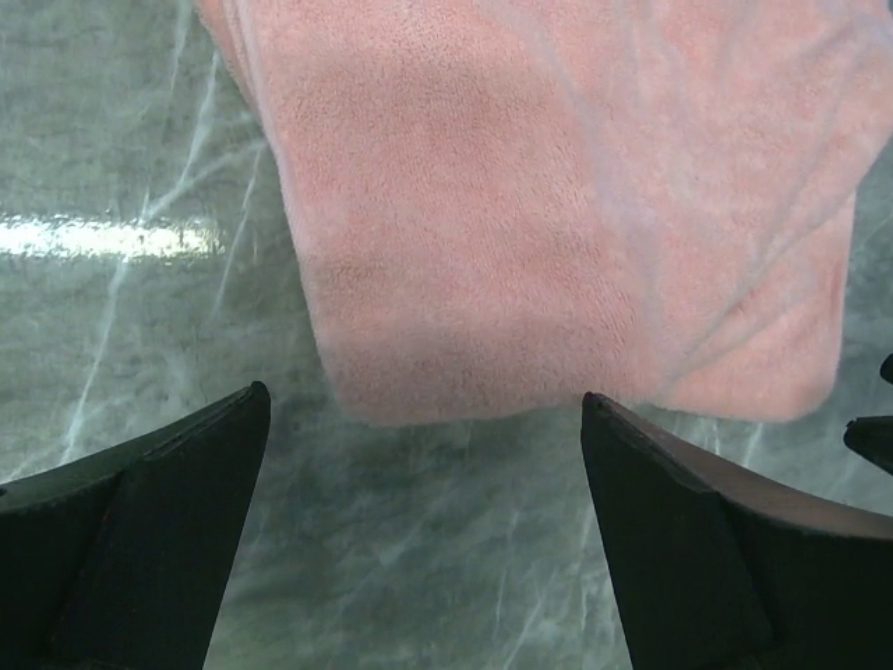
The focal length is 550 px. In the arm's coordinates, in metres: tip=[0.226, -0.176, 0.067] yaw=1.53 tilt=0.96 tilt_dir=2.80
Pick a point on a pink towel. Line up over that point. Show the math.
Pink towel: pixel (553, 201)
Going straight down, the gripper lands at: (370, 388)
Error right in the picture ≈ 0.058 m
Error up in the picture ≈ 0.068 m
Picture right, in the arm's axes = (cos(yaw), sin(yaw)) = (cos(1.53), sin(1.53)) = (0.041, 0.999)
Picture up, in the arm's axes = (-sin(yaw), cos(yaw)) = (-0.999, 0.041)
Move = error right × picture right + error up × picture up = 0.058 × (0.041, 0.999) + 0.068 × (-0.999, 0.041) = (-0.066, 0.061) m
Target = tip + move = (0.226, -0.176) + (-0.066, 0.061) = (0.160, -0.115) m
Distance to move = √((-0.066)² + 0.061²) = 0.090 m
Lined up already (within 0.02 m)? 0.090 ≥ 0.02, so no
